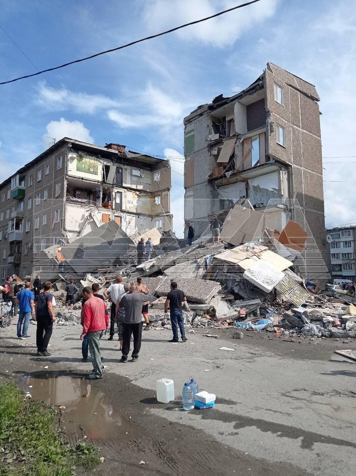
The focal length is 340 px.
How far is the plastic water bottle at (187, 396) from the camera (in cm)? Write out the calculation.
Endpoints: (187, 382), (188, 410)
Real size ≈ 36.1 cm
Apparent size = √((188 - 187)² + (410 - 382)²) = 28 px
Distance = focal length · real size / apparent size = 340 · 36.1 / 28 = 438.4 cm
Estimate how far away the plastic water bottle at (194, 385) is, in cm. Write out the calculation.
Endpoints: (190, 377), (197, 393)
Real size ≈ 22.2 cm
Apparent size = √((197 - 190)² + (393 - 377)²) = 17 px
Distance = focal length · real size / apparent size = 340 · 22.2 / 17 = 444.0 cm
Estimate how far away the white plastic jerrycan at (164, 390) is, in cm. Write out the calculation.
Endpoints: (165, 378), (165, 403)
Real size ≈ 33.6 cm
Apparent size = 403 - 378 = 25 px
Distance = focal length · real size / apparent size = 340 · 33.6 / 25 = 457.0 cm
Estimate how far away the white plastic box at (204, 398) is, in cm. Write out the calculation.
Endpoints: (194, 394), (214, 401)
Real size ≈ 26.4 cm
Apparent size = √((214 - 194)² + (401 - 394)²) = 21 px
Distance = focal length · real size / apparent size = 340 · 26.4 / 21 = 427.4 cm
